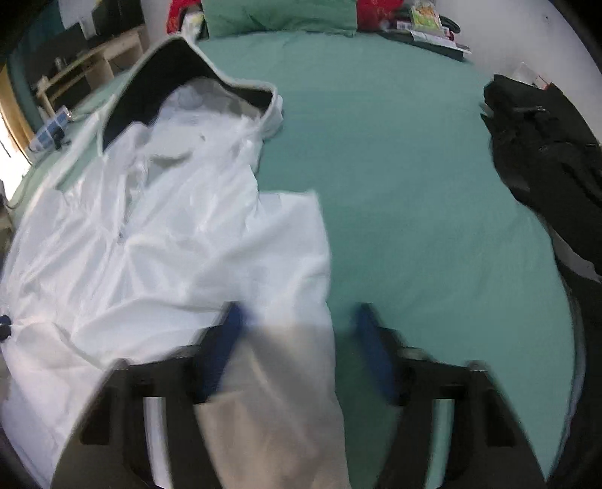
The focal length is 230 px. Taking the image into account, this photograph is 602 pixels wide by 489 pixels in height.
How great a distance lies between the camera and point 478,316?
9.1 cm

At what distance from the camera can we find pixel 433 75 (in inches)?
7.85

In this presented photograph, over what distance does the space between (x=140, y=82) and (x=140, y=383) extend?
28.8 centimetres

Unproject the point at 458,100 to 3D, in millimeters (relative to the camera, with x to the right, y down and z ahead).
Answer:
(159, -149, 156)

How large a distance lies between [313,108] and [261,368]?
16.7cm

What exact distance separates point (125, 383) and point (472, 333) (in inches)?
5.94

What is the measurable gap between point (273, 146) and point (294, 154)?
0.055 ft

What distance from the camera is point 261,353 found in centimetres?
11.0

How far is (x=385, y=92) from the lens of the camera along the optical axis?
14.6 centimetres

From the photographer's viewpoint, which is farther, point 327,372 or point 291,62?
point 291,62

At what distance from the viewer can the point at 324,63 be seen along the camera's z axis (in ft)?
0.631

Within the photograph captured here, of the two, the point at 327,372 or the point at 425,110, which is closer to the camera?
the point at 327,372

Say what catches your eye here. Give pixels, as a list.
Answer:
- black garment (545, 169)

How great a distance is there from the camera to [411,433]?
0.129 ft

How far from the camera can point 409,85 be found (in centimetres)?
16.2

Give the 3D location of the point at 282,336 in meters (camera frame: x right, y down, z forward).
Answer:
(-0.009, 0.045, 0.111)

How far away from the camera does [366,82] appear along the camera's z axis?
0.156 metres

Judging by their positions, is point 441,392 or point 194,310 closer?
point 441,392
